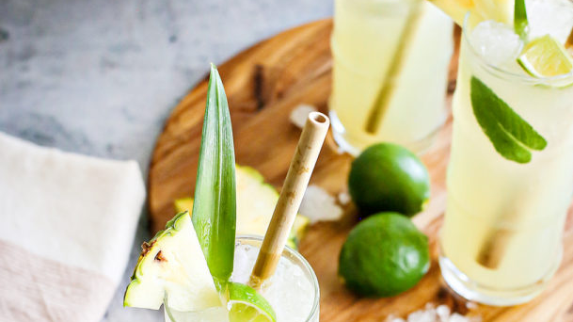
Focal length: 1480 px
Prompt: How much distance separates the camera from the spot at pixel (304, 80)?
Response: Roughly 1018 millimetres.

Prompt: Camera distance of the whole green lime at (384, 255)?
Response: Roughly 852 millimetres.

Prompt: For this image, determine the depth of the spot at pixel (533, 107).
Response: Roughly 782 millimetres.

Prompt: What's the depth of the spot at pixel (32, 91) in this frame?
Response: Roughly 1020 millimetres.

Prompt: Depth of the spot at pixel (301, 15) from the viewer?
Response: Roughly 1095 millimetres.

